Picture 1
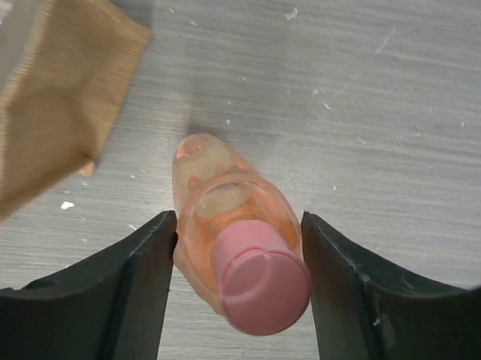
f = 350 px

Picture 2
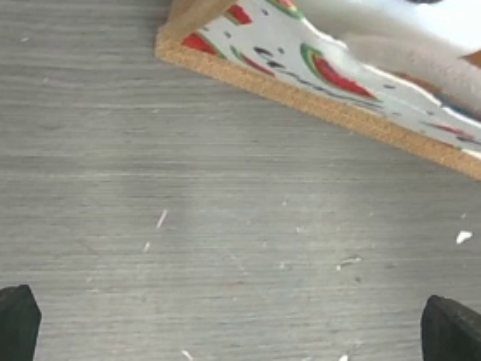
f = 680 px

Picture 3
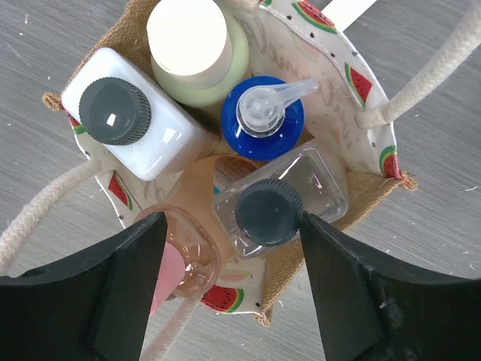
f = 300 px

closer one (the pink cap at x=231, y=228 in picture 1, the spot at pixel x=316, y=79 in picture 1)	the pink cap at x=231, y=228 in picture 1
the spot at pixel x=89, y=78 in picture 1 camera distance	24.5 cm
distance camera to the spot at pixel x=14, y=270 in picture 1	33.8 cm
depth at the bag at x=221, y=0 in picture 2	24.6 cm
